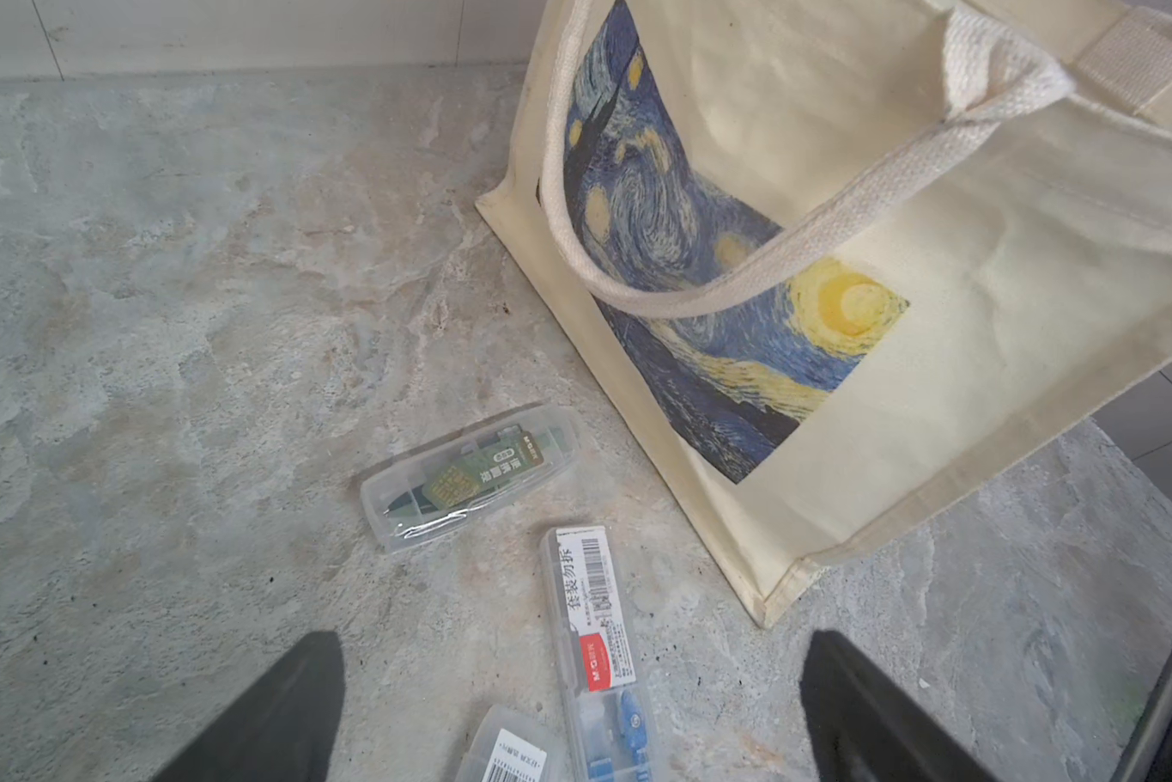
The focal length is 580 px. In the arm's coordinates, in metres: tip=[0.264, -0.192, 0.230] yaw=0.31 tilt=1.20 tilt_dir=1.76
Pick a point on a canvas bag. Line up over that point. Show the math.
Canvas bag: pixel (918, 186)
Spot straight below the gripper: (428, 777)
Gap right in the image ≈ 0.097 m
Gap up in the image ≈ 0.116 m
Image right, in the arm's axes = (cos(yaw), sin(yaw)) = (cos(0.31), sin(0.31)) = (0.952, 0.305)
Image up, in the arm's axes = (-sin(yaw), cos(yaw)) = (-0.305, 0.952)
Move = gap right * image right + gap up * image up = 0.097 * (0.952, 0.305) + 0.116 * (-0.305, 0.952) = (0.057, 0.140) m
New position = tip + move = (0.264, -0.192) + (0.057, 0.140) = (0.321, -0.052) m
Length of the move = sqrt(0.057^2 + 0.140^2) = 0.151 m
Lined up already (within 0.02 m)? 0.151 >= 0.02, so no
